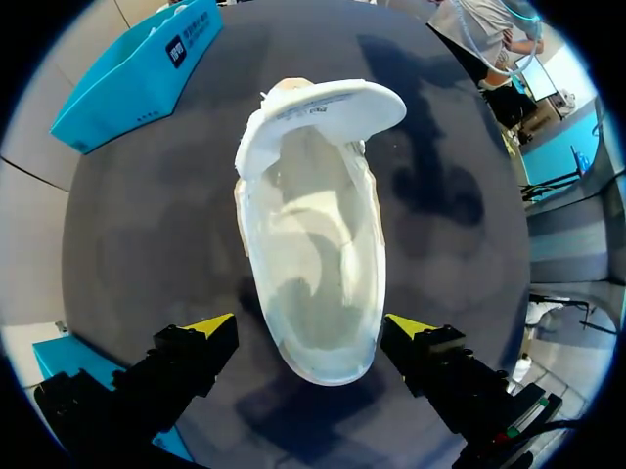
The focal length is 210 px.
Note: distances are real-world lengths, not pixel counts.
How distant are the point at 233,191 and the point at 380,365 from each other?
26.3 cm

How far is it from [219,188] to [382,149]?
20.4cm

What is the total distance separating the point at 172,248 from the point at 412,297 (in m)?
0.284

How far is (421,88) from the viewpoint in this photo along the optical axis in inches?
10.13

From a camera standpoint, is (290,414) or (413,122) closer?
(290,414)

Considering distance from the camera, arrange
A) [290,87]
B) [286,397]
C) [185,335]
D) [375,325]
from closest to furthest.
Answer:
[185,335] < [375,325] < [290,87] < [286,397]

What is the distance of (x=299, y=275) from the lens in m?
0.205

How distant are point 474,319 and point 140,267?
1.510ft

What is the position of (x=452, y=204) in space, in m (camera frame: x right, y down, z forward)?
(0.189, -0.046, 0.228)

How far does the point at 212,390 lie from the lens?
0.184 m

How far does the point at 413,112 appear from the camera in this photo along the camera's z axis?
0.806ft

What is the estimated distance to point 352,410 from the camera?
18.8 cm

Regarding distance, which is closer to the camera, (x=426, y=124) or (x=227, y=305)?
(x=227, y=305)

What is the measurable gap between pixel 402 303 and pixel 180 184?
0.301m

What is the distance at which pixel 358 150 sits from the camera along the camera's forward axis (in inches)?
4.96

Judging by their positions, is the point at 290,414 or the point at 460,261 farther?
the point at 460,261

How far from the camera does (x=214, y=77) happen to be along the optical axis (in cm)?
24.2

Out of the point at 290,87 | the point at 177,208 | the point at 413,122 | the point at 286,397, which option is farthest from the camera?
the point at 413,122

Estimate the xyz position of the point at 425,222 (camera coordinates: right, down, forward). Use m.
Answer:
(0.138, -0.020, 0.222)

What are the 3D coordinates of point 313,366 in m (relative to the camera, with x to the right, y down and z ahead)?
(0.001, 0.065, 0.091)

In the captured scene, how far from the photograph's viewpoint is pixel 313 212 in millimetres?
210

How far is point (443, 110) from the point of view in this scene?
0.828 feet

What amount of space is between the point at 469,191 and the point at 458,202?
36 mm
